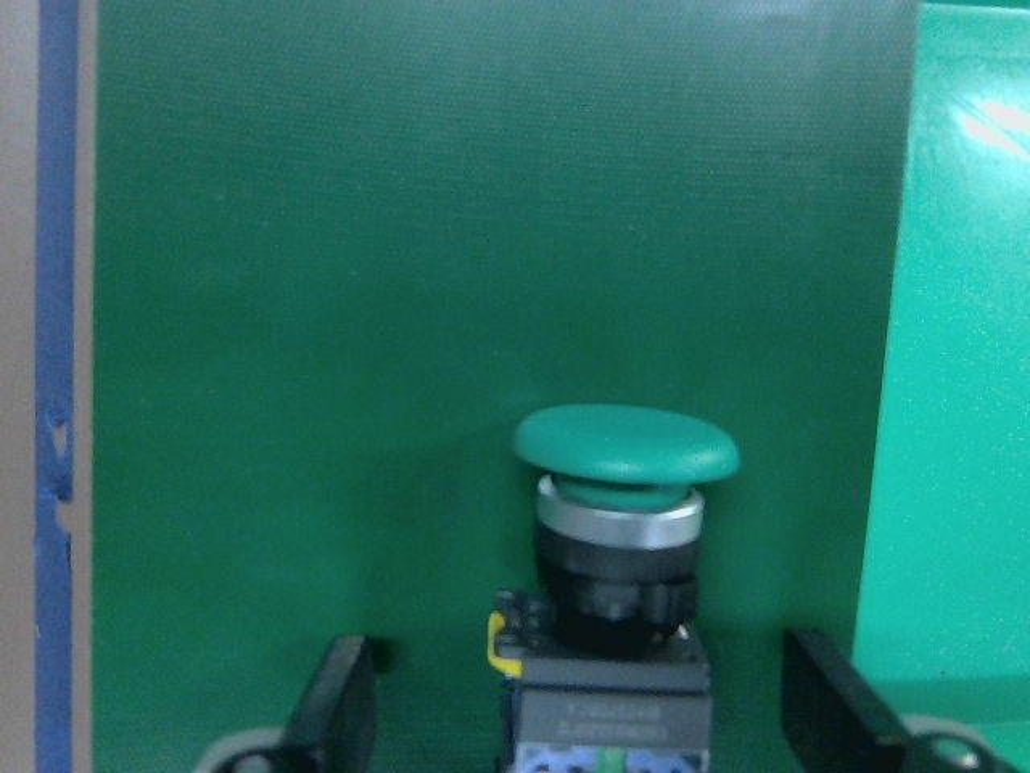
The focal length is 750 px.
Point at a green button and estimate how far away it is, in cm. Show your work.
Location: (617, 458)
Opposite edges: (516, 448), (737, 466)
Size in the image = √((737 - 516)² + (466 - 448)²) = 222 px
True size ≈ 4.0 cm
Depth = focal length × true size / size in the image = 750 × 4.0 / 222 = 13.5 cm
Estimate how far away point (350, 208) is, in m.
0.137
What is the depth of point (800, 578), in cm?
15.1
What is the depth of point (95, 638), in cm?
14.0
